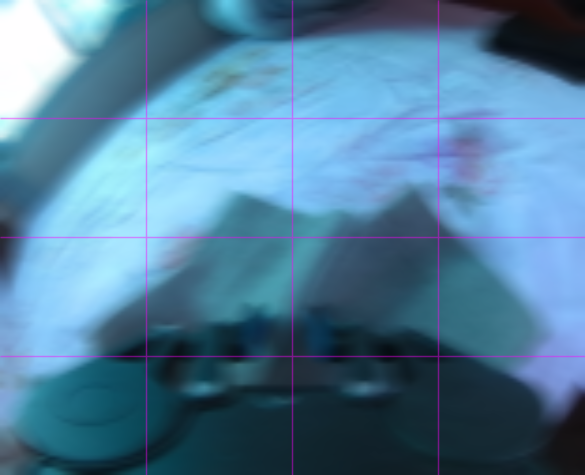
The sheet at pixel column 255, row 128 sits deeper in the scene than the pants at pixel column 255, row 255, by 7 inches.
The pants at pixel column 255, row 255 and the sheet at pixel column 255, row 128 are 10 inches apart.
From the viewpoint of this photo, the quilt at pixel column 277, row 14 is 21 inches away.
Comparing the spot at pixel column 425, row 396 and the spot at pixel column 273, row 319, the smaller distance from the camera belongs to the spot at pixel column 425, row 396.
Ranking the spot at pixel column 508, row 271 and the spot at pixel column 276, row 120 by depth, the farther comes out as the spot at pixel column 276, row 120.
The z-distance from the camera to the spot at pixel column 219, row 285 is 7 inches.
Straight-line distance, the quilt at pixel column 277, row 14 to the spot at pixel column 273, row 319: 31 inches.
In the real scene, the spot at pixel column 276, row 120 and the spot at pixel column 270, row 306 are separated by 11 inches, point to point.
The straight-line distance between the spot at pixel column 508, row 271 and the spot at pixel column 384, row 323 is 4 inches.
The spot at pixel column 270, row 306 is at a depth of 6 inches.
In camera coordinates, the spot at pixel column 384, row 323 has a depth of 5 inches.
